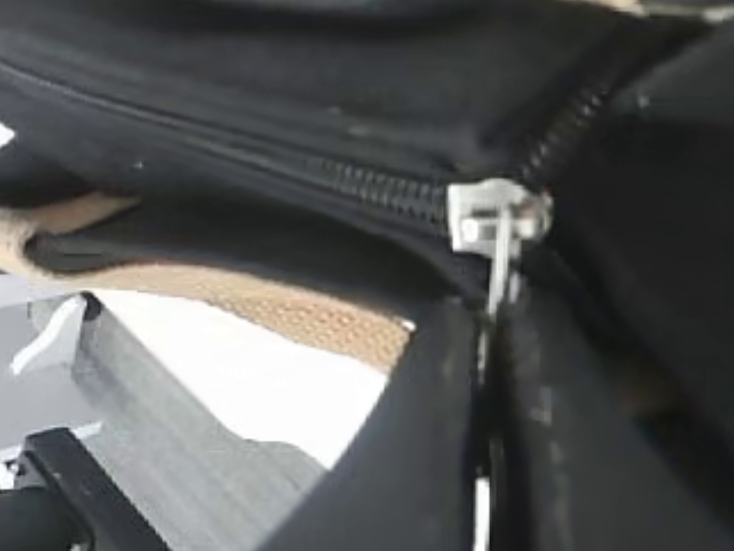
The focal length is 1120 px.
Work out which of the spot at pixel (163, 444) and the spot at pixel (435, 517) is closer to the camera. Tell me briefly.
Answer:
The closer one is the spot at pixel (435, 517).
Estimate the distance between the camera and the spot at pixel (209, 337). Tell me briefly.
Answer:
The spot at pixel (209, 337) sits about 573 mm away.
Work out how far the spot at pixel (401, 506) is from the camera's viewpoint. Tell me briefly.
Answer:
Close to 82 mm.
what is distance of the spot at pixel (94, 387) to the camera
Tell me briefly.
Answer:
It's about 2036 mm away.
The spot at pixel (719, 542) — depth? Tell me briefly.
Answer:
76 mm or so.
